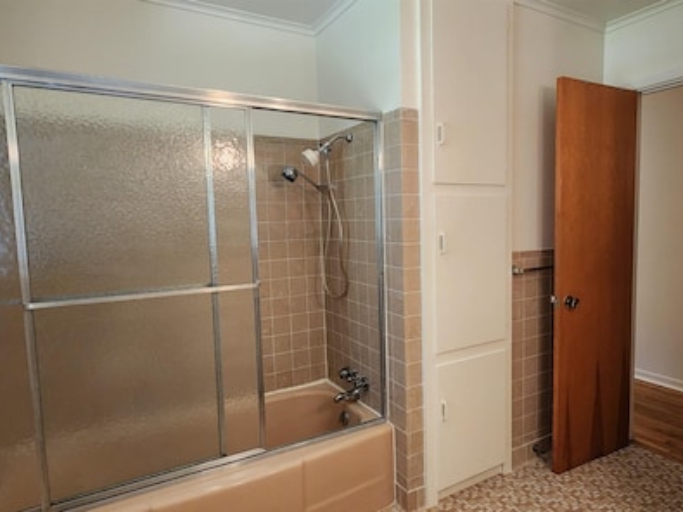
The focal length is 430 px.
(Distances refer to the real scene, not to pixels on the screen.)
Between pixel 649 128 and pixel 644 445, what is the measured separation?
7.99 ft

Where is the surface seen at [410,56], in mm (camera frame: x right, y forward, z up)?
(327, 1931, 911)

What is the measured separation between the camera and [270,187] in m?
2.56

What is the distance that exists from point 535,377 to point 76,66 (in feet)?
9.42

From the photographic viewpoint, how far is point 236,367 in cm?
203

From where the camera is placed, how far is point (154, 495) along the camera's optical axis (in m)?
1.72

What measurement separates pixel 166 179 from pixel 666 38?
2.64 meters

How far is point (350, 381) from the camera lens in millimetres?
2510

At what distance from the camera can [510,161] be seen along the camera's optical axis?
2.16m

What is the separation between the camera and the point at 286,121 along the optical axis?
2570 mm

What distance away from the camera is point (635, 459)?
7.43 ft

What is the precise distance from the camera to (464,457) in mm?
2121

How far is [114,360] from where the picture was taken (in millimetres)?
1896

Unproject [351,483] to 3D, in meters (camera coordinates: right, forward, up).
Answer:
(0.06, 2.01, -1.06)

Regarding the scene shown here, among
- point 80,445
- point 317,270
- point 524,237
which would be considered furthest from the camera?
point 317,270

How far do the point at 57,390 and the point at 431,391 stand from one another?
152cm

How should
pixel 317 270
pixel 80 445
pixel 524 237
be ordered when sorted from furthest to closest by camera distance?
pixel 317 270, pixel 524 237, pixel 80 445

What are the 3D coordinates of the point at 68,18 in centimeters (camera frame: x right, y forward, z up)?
(-128, 223, 114)

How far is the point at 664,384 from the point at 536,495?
203 centimetres

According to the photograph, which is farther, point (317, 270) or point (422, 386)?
point (317, 270)

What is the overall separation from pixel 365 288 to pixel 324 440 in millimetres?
775

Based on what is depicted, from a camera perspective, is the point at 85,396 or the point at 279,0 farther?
the point at 279,0
